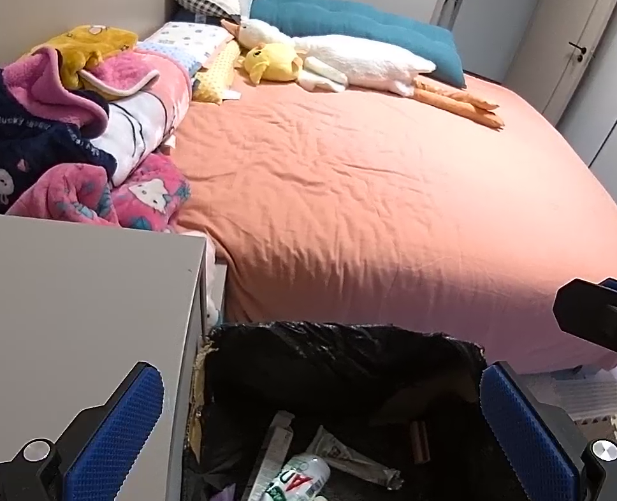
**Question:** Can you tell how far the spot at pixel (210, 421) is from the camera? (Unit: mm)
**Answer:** approximately 388 millimetres

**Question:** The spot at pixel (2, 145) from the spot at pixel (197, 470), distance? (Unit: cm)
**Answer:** approximately 46.8 centimetres

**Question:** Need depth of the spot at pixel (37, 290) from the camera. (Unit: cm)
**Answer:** approximately 27.2 centimetres

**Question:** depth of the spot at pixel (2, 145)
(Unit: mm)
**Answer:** approximately 394 millimetres

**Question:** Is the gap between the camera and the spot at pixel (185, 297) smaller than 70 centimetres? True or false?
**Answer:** true

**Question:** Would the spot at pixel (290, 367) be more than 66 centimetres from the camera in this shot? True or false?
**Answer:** false

